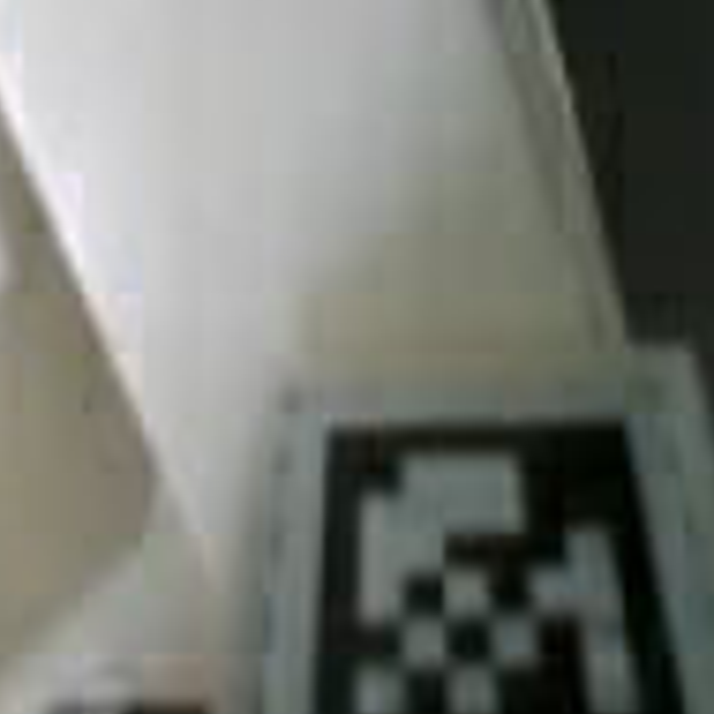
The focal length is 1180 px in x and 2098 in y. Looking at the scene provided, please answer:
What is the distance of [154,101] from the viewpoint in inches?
3.28

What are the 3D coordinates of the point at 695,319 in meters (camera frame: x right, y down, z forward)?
(0.055, -0.003, 0.193)

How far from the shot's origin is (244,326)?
0.287 feet

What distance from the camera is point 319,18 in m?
0.082

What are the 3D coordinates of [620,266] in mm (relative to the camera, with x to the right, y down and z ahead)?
(42, -8, 190)

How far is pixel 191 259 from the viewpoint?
8.6 centimetres

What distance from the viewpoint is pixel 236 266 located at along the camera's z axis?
0.086 m

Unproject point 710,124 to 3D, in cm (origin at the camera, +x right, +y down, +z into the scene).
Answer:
(5.6, -2.1, 18.4)

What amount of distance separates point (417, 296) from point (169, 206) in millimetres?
18

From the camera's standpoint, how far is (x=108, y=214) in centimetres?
8.5

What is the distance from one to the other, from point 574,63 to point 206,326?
107mm

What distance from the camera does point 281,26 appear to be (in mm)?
82

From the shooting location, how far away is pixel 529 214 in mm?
86

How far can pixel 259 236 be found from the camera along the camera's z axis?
3.38 inches
